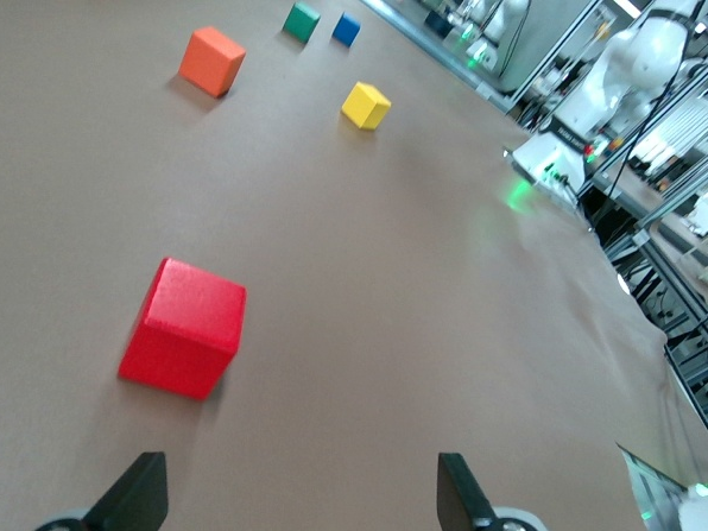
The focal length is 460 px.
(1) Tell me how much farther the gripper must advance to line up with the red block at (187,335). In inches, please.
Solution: Around 2.5 in to go.
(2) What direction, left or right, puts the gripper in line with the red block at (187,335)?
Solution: Pretty sure it's left.
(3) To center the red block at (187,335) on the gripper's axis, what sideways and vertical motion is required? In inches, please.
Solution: Move the gripper 2.4 in to the left and 1.4 in up.
